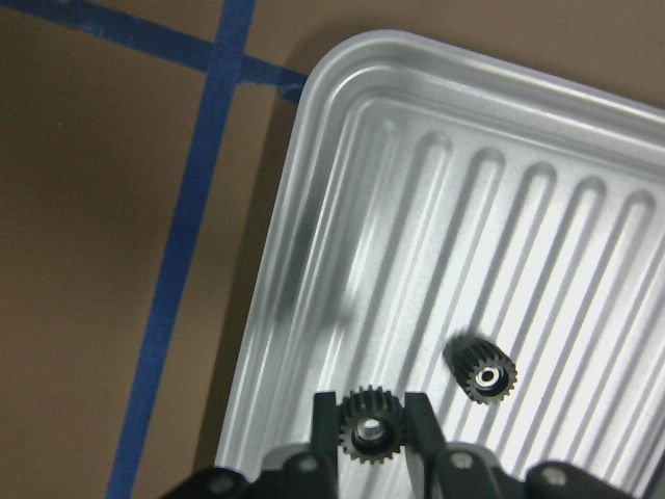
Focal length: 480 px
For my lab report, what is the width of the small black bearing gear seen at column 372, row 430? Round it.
0.02 metres.
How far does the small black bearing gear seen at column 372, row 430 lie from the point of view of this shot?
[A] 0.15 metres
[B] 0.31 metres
A
